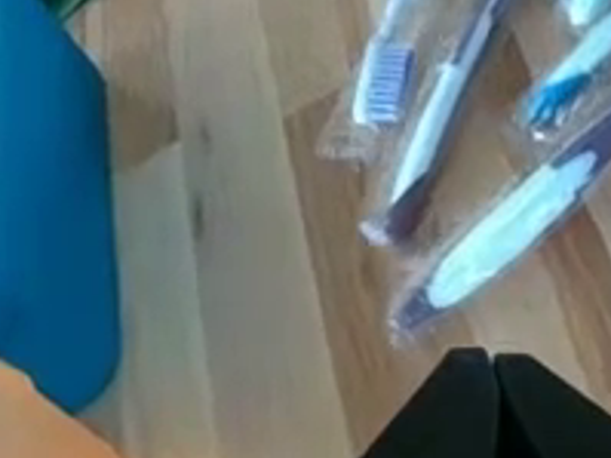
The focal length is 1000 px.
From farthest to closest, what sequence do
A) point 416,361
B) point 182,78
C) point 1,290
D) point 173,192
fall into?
point 182,78
point 173,192
point 1,290
point 416,361

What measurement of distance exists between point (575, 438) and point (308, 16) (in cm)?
31.8

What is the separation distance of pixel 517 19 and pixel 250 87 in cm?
10.9

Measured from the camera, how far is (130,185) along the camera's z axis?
39.2cm

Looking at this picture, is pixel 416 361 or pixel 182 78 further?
pixel 182 78

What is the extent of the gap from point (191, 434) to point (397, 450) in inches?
9.60

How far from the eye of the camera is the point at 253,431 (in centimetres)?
30.2

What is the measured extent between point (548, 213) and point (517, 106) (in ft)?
0.138

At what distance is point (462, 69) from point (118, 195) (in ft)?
0.486

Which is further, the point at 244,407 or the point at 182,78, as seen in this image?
the point at 182,78

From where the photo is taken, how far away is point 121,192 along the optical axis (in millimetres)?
392

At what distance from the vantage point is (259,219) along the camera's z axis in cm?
34.5

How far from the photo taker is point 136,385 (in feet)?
1.109

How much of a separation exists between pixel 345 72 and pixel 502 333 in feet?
0.417

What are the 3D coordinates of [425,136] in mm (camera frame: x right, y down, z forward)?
(39, -29, 315)

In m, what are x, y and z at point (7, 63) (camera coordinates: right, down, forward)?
(-0.103, -0.058, 0.360)

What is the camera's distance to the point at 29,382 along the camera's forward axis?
0.965ft

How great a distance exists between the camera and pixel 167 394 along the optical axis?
0.329 metres

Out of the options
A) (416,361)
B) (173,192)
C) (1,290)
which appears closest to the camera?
(416,361)

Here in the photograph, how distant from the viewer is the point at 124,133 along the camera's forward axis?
412 millimetres

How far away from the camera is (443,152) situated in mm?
310

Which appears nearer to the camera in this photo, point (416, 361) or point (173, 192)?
point (416, 361)

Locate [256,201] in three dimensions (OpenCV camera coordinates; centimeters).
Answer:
(-1.6, -1.0, 34.9)
